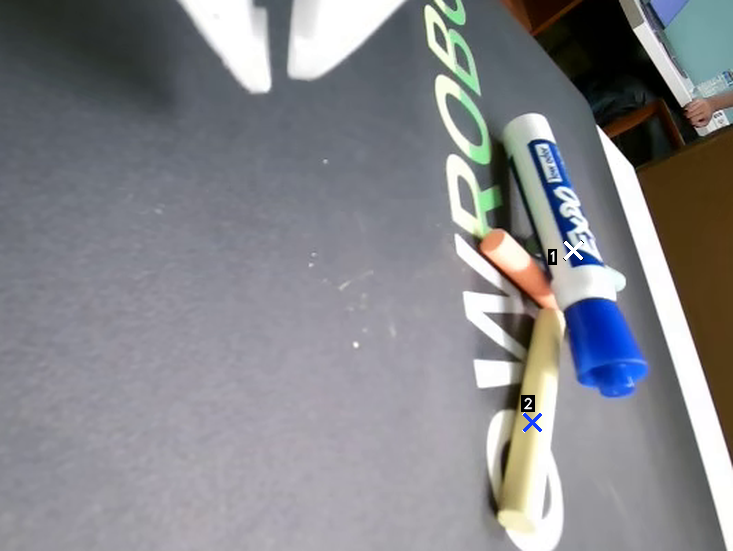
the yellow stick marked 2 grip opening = 1.0cm
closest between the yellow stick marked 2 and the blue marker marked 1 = the yellow stick
